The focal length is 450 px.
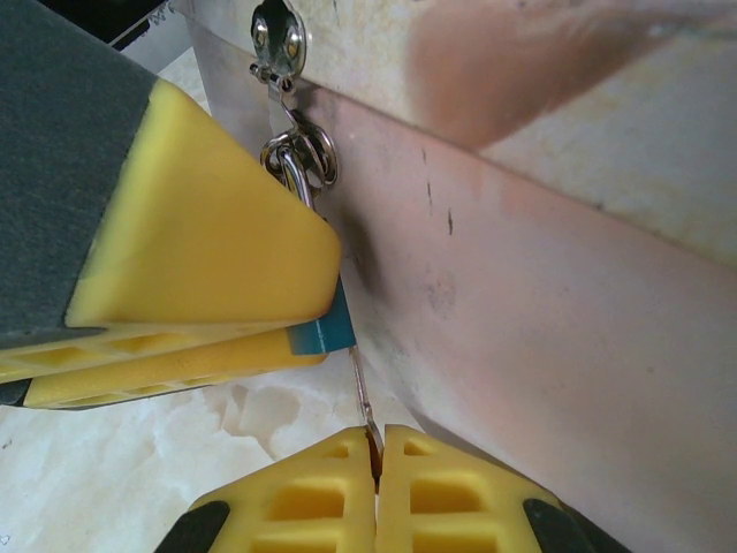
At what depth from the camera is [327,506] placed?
72 mm

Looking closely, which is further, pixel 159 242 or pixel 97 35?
pixel 97 35

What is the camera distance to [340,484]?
2.75 inches

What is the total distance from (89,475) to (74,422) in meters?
0.039

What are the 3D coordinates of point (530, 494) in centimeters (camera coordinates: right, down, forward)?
(2.4, 3.1, 6.6)

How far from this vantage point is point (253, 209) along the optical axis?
0.218ft

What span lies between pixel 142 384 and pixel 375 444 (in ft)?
0.165

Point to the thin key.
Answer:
(362, 392)

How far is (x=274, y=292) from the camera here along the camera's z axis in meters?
0.068

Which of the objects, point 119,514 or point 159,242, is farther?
point 119,514

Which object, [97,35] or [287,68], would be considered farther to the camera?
[97,35]

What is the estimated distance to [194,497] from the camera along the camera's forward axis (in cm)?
17.9

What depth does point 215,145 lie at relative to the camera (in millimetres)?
63

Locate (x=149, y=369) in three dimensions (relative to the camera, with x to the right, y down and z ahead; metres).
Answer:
(-0.045, 0.018, 0.093)

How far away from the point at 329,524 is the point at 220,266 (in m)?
0.037

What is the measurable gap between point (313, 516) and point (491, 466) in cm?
3.0

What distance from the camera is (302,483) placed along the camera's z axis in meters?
0.071

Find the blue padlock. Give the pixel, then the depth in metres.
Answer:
(327,331), 0.081 metres

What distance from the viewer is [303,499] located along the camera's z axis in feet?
0.237
